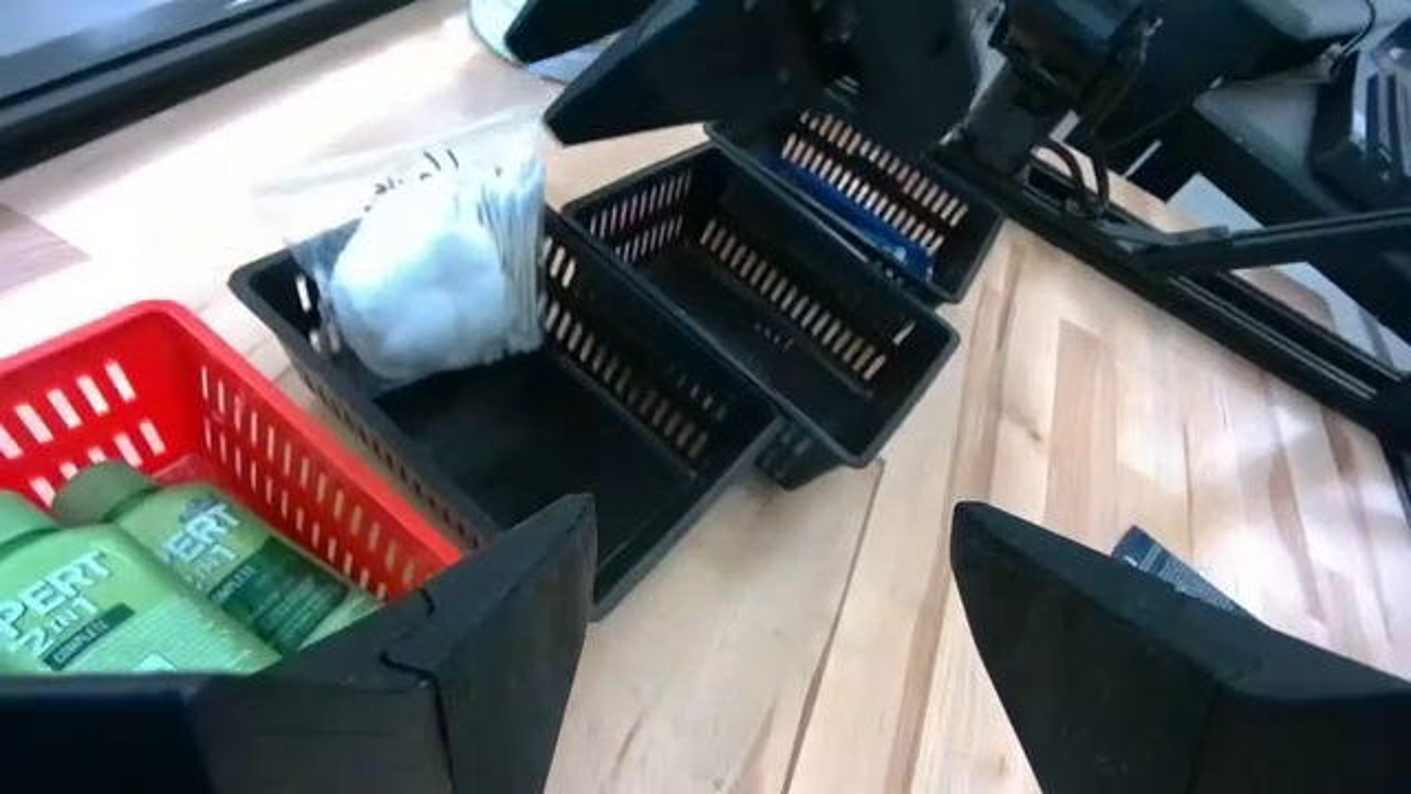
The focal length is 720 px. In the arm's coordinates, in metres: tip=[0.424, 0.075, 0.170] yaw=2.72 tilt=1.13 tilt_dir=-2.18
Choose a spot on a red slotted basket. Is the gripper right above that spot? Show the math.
Red slotted basket: at (135, 389)
Where the gripper would land: (561, 787)
Error right in the image ≈ -0.144 m
Error up in the image ≈ 0.080 m
Image right, in the arm's axes = (cos(yaw), sin(yaw)) = (cos(2.72), sin(2.72)) = (-0.912, 0.409)
Image up, in the arm's axes = (-sin(yaw), cos(yaw)) = (-0.409, -0.912)
Move = error right × image right + error up × image up = -0.144 × (-0.912, 0.409) + 0.080 × (-0.409, -0.912) = (0.099, -0.132) m
Goal = tip + move = (0.424, 0.075) + (0.099, -0.132) = (0.523, -0.057) m
Length of the move = √(0.099² + (-0.132)²) = 0.165 m
Lined up (within 0.02 m)? 0.165 ≥ 0.02, so no
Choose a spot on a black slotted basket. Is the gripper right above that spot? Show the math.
Black slotted basket: at (733, 254)
Where the gripper would land: (561, 787)
Error right in the image ≈ 0.045 m
Error up in the image ≈ 0.245 m
Image right, in the arm's axes = (cos(yaw), sin(yaw)) = (cos(2.72), sin(2.72)) = (-0.912, 0.409)
Image up, in the arm's axes = (-sin(yaw), cos(yaw)) = (-0.409, -0.912)
Move = error right × image right + error up × image up = 0.045 × (-0.912, 0.409) + 0.245 × (-0.409, -0.912) = (-0.141, -0.205) m
Goal = tip + move = (0.424, 0.075) + (-0.141, -0.205) = (0.283, -0.130) m
Length of the move = √((-0.141)² + (-0.205)²) = 0.249 m
Lined up (within 0.02 m)? 0.249 ≥ 0.02, so no
